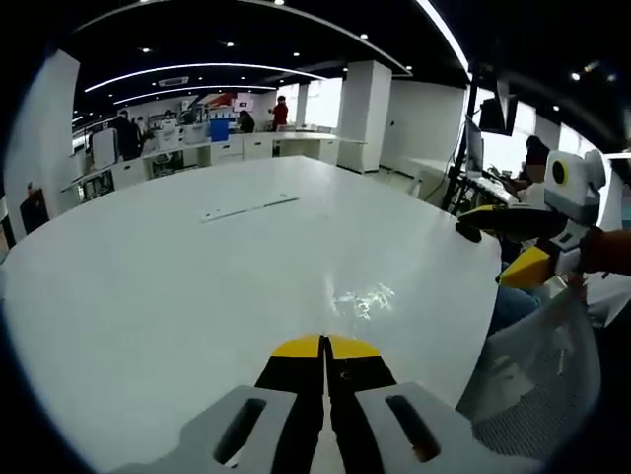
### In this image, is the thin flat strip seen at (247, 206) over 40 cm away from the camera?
yes

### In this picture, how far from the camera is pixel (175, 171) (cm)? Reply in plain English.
Along the camera's viewing axis, pixel (175, 171) is 314.7 cm out.

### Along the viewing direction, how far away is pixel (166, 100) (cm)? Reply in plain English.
The distance between the lens and pixel (166, 100) is 380.5 cm.

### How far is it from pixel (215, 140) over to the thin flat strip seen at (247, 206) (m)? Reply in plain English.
The vector from pixel (215, 140) to the thin flat strip seen at (247, 206) has a length of 2.006 m.

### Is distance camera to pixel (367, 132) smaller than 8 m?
yes

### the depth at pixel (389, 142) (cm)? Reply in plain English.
Seen from the camera, pixel (389, 142) lies at a depth of 448.4 cm.

